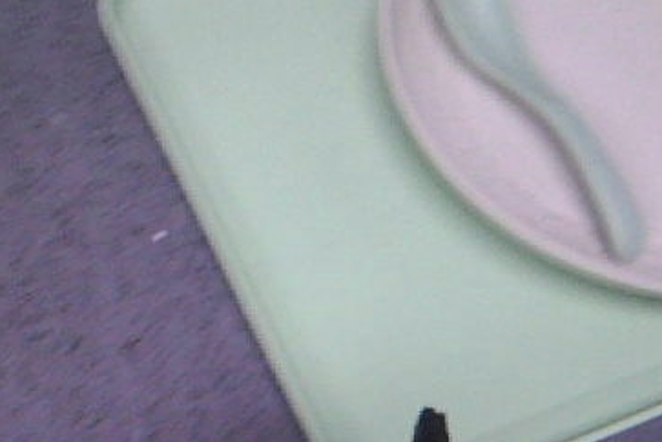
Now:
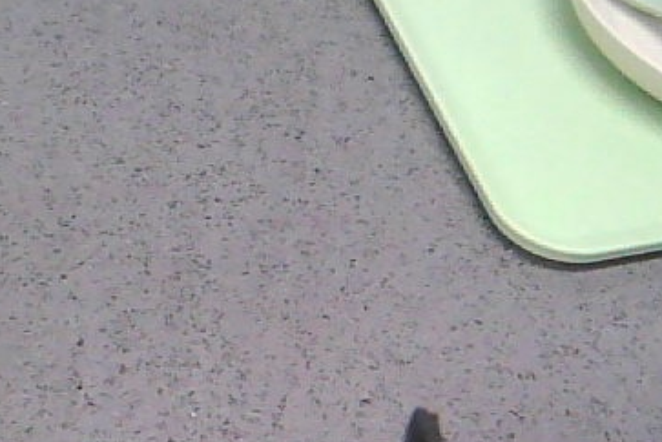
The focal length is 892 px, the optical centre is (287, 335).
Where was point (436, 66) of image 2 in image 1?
[240, 202]
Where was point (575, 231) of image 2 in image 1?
out of view
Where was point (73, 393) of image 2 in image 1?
out of view
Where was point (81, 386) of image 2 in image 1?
out of view
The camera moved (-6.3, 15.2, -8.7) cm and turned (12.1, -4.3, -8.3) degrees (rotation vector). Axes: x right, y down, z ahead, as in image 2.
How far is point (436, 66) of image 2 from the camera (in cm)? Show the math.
Same point in image 1: (240, 202)
Lens distortion: small
Corrected for the turn = (240, 202) rotated by (-12.1, 4.3, 8.3) degrees = (313, 390)
Disparity in y = 390 − 66 = 324 px
Pixels from centre = 390 − 335 = 55 px
Depth = (focal length × move down − pixels from centre × move ahead) / disparity = (892 × 15.2 − 55 × (-8.7)) / 324 = (13558.4 − (-478.5)) / 324 = 14036.9 / 324 = 43.3 cm
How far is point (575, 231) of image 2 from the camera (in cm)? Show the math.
Same point in image 1: out of view, so can't triangulate
Depth ≈ 37.9 cm
